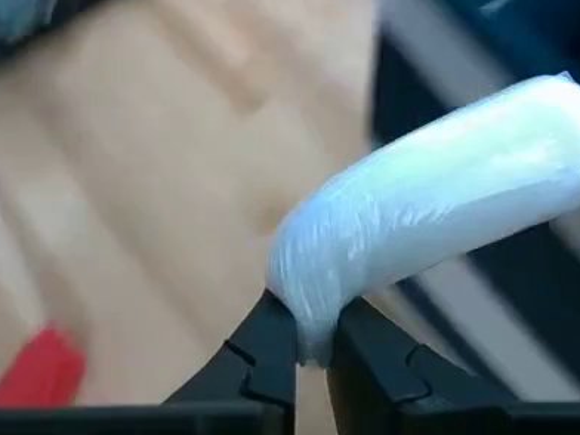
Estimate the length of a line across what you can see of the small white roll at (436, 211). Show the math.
Physical size ≈ 2.5 cm
Edges: (394, 142), (462, 252)
Size in pixels = √((462 − 394)² + (252 − 142)²) = 129 px
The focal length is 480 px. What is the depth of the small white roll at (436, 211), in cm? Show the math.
Depth = focal length × physical size ÷ size in pixels = 480 × 2.5 ÷ 129 = 9.3 cm
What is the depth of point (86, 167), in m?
0.397
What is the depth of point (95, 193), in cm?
38.8
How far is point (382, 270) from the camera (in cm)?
9.0
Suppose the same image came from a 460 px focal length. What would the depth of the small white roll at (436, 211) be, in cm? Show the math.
Depth = focal length × physical size ÷ size in pixels = 460 × 2.5 ÷ 129 = 8.9 cm
